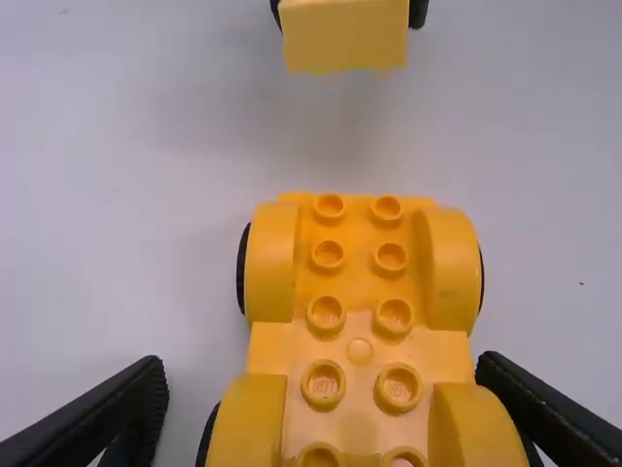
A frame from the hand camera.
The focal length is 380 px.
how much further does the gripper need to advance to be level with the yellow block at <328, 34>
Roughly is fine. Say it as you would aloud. Thirty-five millimetres
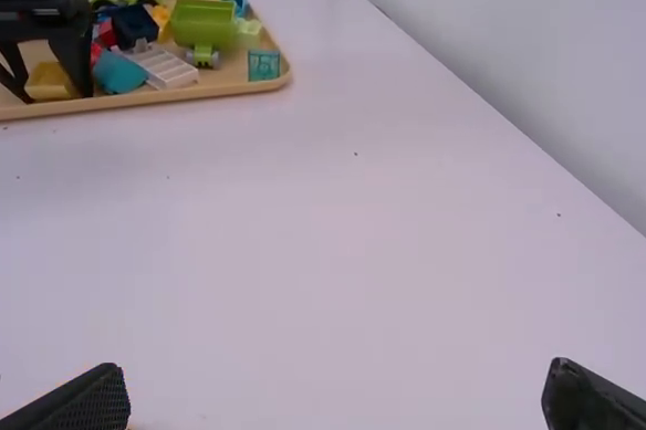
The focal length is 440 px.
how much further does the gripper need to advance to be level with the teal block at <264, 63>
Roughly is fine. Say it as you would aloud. Four hundred six millimetres
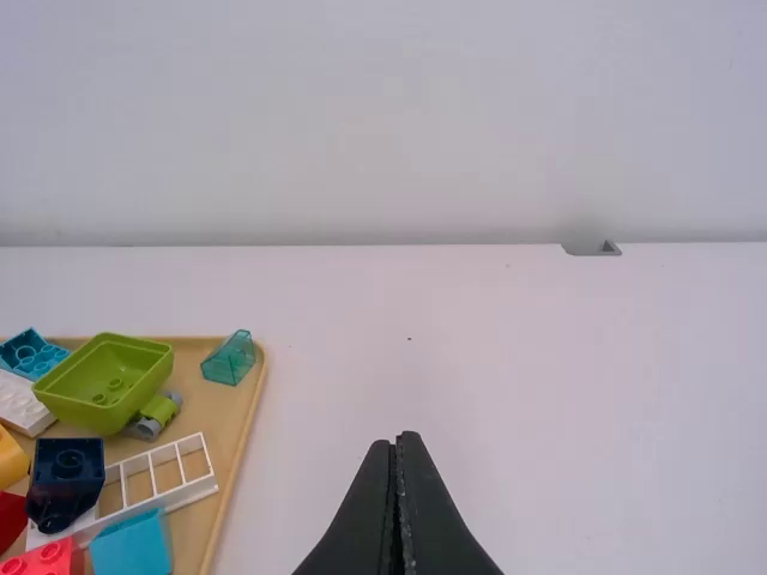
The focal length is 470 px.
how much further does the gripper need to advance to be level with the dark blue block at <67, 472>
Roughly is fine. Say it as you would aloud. One hundred nine millimetres
